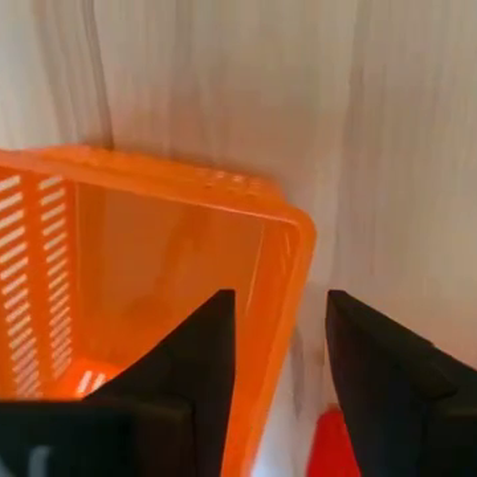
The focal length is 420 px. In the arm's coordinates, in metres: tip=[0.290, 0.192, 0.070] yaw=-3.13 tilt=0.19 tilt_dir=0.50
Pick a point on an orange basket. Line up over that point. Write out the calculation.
Orange basket: at (121, 265)
Going straight down, the gripper lands at: (293, 197)
Gap right in the image ≈ -0.082 m
Gap up in the image ≈ -0.040 m
Image right, in the arm's axes = (cos(yaw), sin(yaw)) = (cos(-3.13), sin(-3.13)) = (-1.000, -0.012)
Image up, in the arm's axes = (-sin(yaw), cos(yaw)) = (0.012, -1.000)
Move = gap right × image right + gap up × image up = -0.082 × (-1.000, -0.012) + (-0.040) × (0.012, -1.000) = (0.082, 0.041) m
New position = tip + move = (0.290, 0.192) + (0.082, 0.041) = (0.372, 0.233) m
Length of the move = √(0.082² + 0.041²) = 0.092 m
Lined up before the move (within 0.02 m)? 0.092 ≥ 0.02, so no
